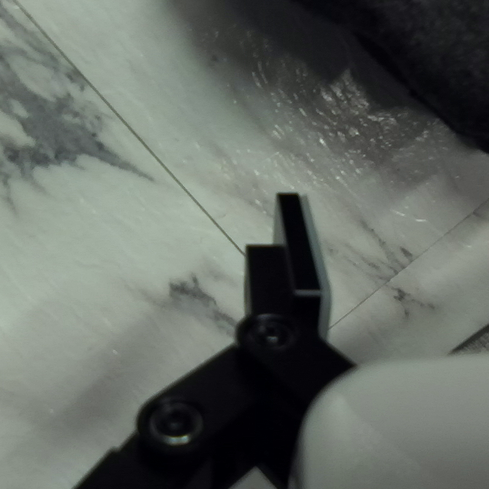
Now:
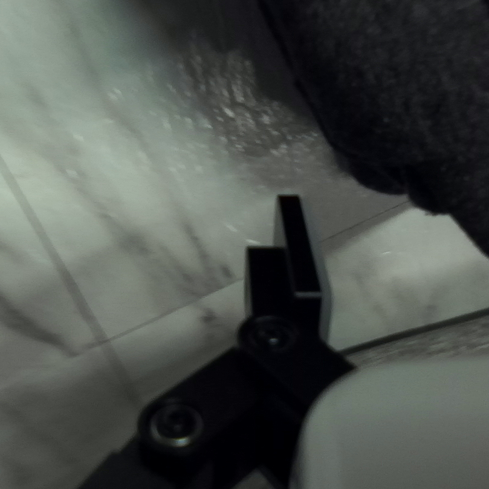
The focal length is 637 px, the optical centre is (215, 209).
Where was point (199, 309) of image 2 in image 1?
[390, 290]
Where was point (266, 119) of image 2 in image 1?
[403, 115]
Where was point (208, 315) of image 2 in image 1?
[400, 294]
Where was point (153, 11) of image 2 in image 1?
[291, 55]
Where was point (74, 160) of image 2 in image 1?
[257, 192]
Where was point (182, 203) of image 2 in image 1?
[352, 203]
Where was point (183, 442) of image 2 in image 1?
on the gripper
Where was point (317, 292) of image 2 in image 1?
on the gripper
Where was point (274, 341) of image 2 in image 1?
on the gripper
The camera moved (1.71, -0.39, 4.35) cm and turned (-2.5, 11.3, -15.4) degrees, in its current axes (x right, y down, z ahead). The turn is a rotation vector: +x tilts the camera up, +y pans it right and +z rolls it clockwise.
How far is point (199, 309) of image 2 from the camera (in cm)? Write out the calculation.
Same point in image 1: (390, 290)
Lens distortion: small
Without the rotation = (390, 290) rotated by (2.5, -11.3, 15.4) degrees = (238, 286)
Disparity in x = 238 − 199 = 39 px
Pixels from centre = 238 − 215 = 23 px
Depth = (focal length × move right − pixels from centre × move ahead) ÷ disparity = (637 × 1.71 − 23 × 4.35) ÷ 39 = (1089.27 − 100.05) ÷ 39 = 989.22 ÷ 39 = 25.4 cm
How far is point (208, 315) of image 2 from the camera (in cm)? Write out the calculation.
Same point in image 1: (400, 294)
Lens distortion: small
Without the rotation = (400, 294) rotated by (2.5, -11.3, 15.4) degrees = (246, 292)
Disparity in x = 246 − 208 = 38 px
Pixels from centre = 246 − 215 = 31 px
Depth = (focal length × move right − pixels from centre × move ahead) ÷ disparity = (637 × 1.71 − 31 × 4.35) ÷ 38 = (1089.27 − 134.85) ÷ 38 = 954.42 ÷ 38 = 25.1 cm
